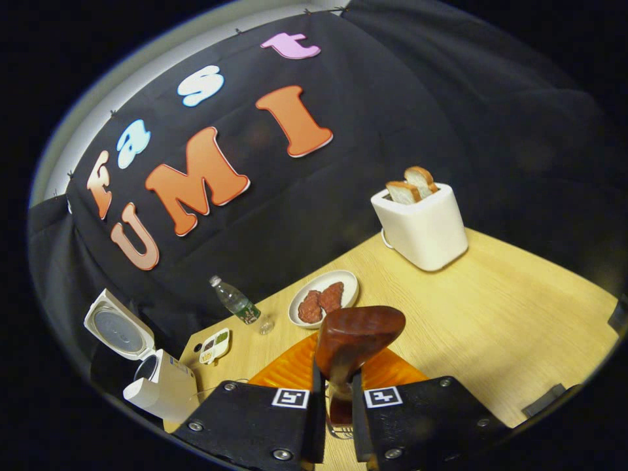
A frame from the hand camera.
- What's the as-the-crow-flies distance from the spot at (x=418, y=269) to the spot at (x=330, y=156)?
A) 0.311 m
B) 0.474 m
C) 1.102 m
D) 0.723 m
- B
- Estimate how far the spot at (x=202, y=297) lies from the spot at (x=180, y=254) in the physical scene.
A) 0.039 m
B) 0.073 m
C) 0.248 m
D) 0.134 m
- C
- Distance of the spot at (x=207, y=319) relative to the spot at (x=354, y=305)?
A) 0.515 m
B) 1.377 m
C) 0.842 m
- C
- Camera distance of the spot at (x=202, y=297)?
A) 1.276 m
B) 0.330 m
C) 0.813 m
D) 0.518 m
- C
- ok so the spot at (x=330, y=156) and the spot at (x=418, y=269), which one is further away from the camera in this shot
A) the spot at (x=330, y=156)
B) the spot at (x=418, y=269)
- A
